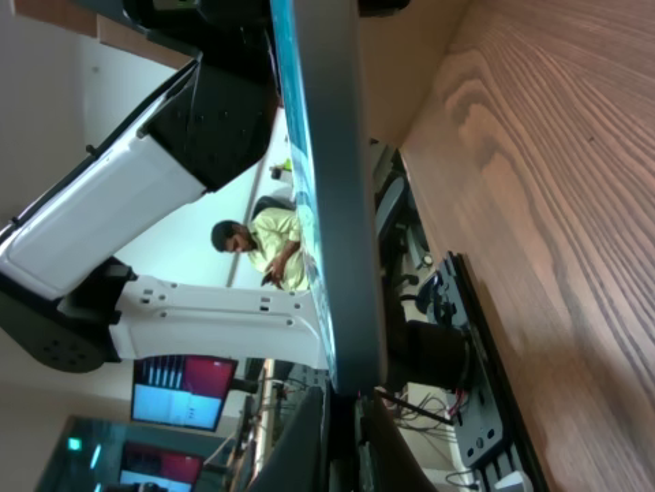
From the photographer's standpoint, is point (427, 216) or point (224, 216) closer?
point (427, 216)

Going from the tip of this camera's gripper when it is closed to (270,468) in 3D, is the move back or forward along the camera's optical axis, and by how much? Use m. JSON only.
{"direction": "back", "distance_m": 0.034}

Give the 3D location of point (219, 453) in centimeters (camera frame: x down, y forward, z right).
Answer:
(91.3, 196.7, -47.7)

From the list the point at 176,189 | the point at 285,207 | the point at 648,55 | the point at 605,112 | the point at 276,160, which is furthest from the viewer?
the point at 285,207

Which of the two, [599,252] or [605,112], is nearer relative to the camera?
[599,252]

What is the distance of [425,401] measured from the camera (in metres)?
0.45

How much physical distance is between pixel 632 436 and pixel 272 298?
294 millimetres

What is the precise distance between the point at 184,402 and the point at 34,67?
1.97 meters

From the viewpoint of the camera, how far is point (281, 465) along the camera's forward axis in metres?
0.06

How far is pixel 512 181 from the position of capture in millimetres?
476

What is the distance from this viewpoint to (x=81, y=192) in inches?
11.88

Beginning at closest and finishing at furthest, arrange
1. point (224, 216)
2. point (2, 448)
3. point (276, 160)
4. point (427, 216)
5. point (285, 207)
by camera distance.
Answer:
point (427, 216) → point (276, 160) → point (285, 207) → point (224, 216) → point (2, 448)

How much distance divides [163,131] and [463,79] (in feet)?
1.74

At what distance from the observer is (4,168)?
2.67 meters

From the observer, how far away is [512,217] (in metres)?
0.46

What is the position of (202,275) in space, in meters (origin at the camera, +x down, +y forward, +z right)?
(0.199, 3.033, -0.842)

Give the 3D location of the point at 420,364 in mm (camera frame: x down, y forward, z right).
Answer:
(113, 420, 90)

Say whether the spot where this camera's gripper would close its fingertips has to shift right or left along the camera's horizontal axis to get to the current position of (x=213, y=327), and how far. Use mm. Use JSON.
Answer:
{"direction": "left", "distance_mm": 102}

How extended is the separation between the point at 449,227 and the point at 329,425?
54.6 centimetres

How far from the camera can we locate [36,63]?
237.1 centimetres

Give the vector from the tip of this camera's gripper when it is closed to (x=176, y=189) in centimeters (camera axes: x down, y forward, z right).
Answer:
(-7.1, 19.4, -10.1)

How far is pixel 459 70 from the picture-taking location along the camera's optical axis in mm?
686

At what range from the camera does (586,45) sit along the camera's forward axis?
40.9 centimetres

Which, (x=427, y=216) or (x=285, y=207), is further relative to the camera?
(x=285, y=207)

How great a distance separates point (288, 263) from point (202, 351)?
214.0cm

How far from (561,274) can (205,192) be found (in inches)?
11.81

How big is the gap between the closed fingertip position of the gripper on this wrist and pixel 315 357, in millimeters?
314
